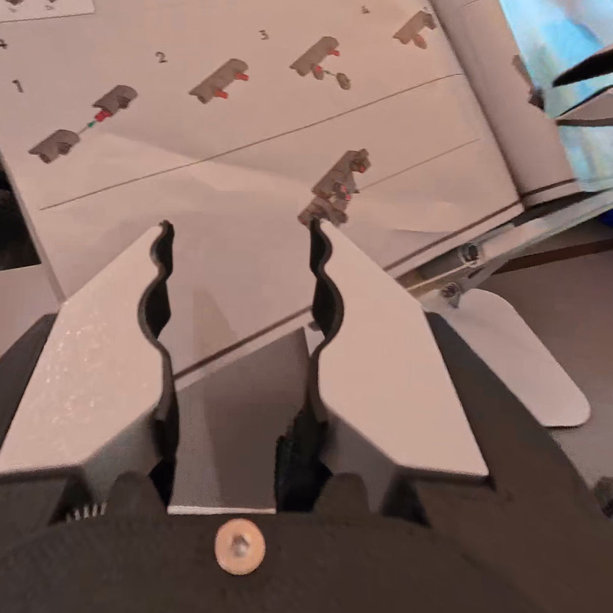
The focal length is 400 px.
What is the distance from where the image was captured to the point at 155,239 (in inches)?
4.37

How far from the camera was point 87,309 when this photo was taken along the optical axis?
0.09 m

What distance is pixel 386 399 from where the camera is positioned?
7.7 cm

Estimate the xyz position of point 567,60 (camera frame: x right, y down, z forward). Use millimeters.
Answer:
(165, -162, 280)

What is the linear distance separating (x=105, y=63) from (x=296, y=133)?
91 mm

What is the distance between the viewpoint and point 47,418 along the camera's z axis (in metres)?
0.06

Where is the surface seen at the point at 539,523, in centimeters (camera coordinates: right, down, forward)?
(3.0, 2.9, 6.4)

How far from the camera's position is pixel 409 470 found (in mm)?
67

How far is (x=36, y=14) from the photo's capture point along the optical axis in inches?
5.32

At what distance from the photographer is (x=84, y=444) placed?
6.2cm

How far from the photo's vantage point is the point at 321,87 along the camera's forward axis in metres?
0.20

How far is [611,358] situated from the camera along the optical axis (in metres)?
0.44

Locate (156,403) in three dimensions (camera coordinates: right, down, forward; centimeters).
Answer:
(-2.7, 1.7, 7.0)
